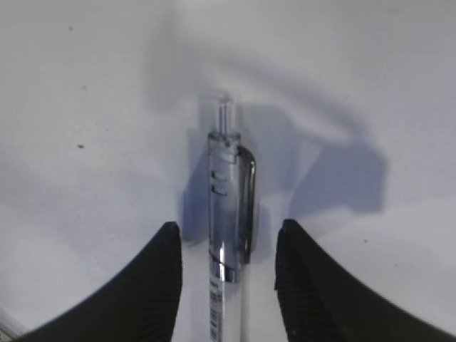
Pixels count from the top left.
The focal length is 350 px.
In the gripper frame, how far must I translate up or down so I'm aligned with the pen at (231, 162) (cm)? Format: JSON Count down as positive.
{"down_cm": -2.5}
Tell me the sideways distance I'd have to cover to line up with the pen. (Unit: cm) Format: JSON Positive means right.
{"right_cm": 0.2}
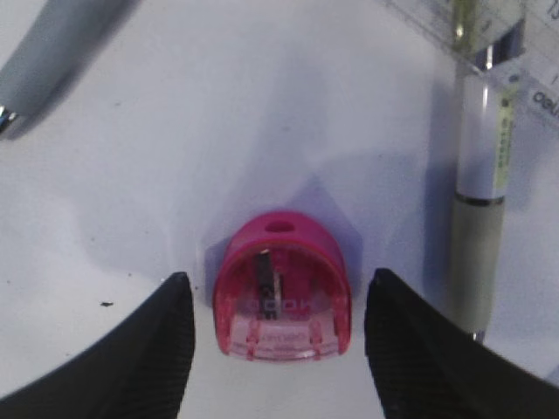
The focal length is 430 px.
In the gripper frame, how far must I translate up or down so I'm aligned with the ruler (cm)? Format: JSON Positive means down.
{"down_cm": -6.9}
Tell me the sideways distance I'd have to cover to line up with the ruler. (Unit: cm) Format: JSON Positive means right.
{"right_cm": 3.7}
